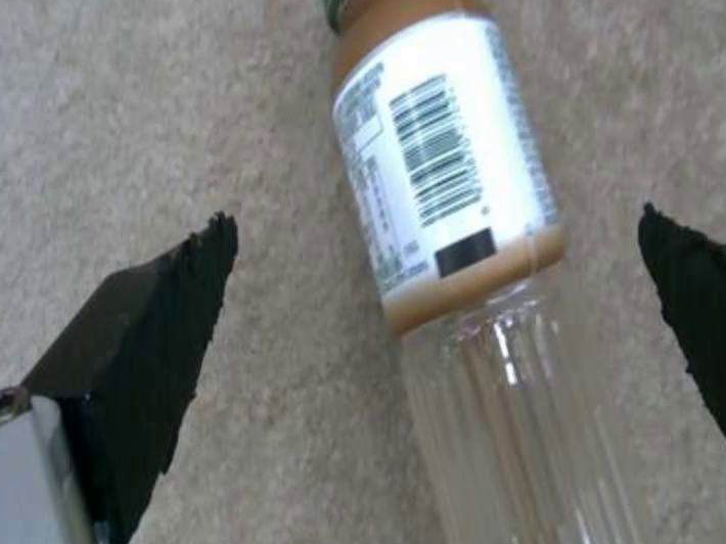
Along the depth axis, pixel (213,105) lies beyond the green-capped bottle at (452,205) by 5.9 cm.
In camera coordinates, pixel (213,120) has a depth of 17.4 cm.
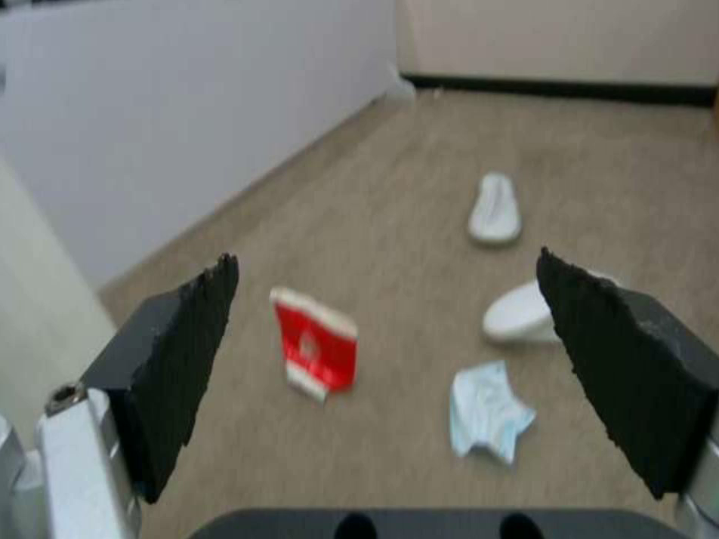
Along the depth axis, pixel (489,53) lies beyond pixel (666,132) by 38.4 cm.
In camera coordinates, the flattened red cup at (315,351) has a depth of 56.4 cm.
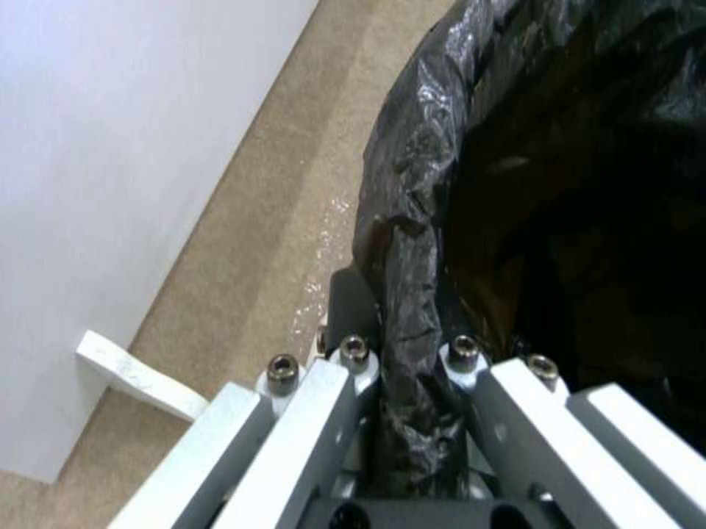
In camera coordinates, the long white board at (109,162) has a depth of 41.7 cm.
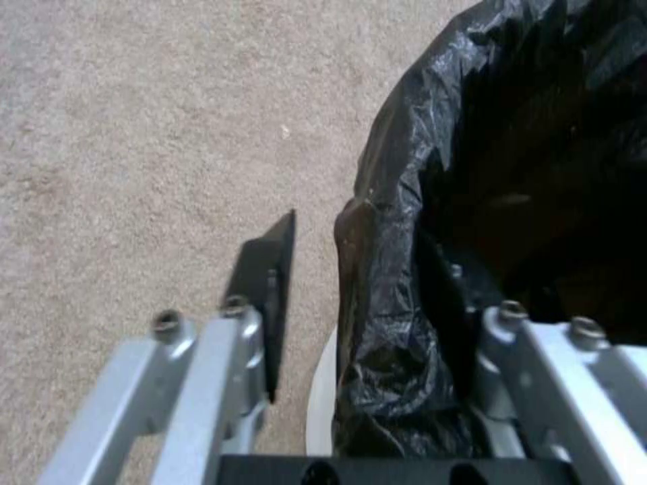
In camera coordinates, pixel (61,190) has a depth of 32.7 cm.
